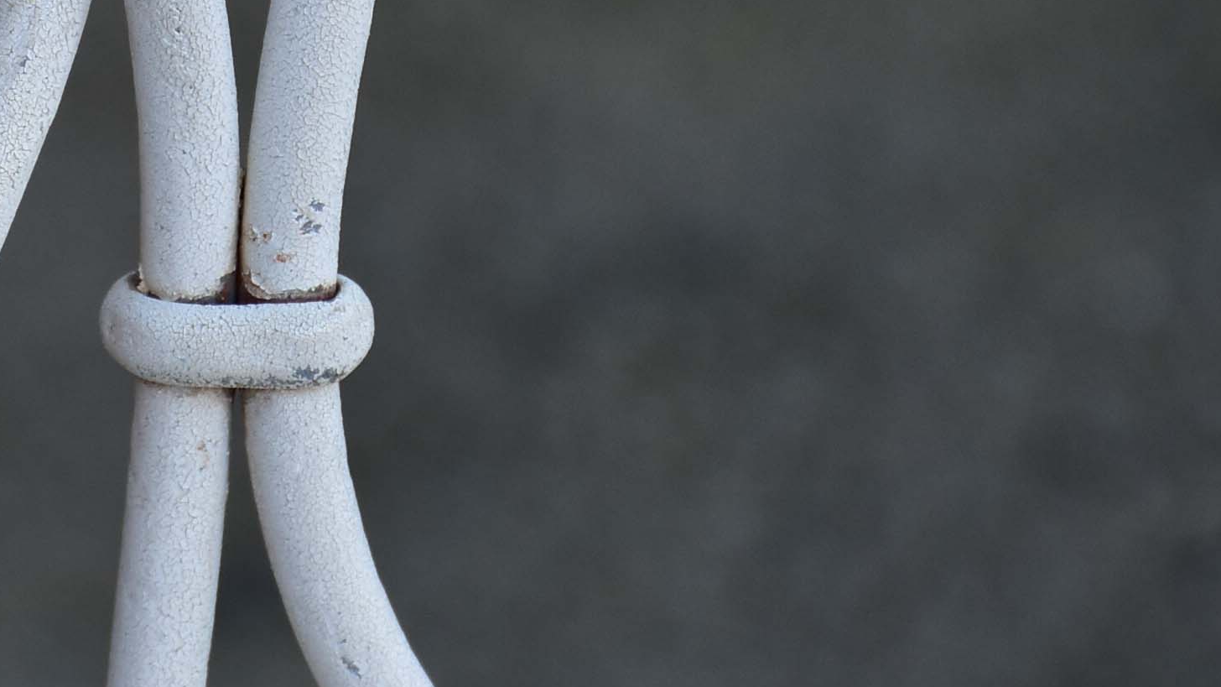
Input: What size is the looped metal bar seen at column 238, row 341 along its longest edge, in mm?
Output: Roughly 29 millimetres.
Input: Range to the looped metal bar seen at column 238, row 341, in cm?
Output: 49.0 centimetres from the camera.
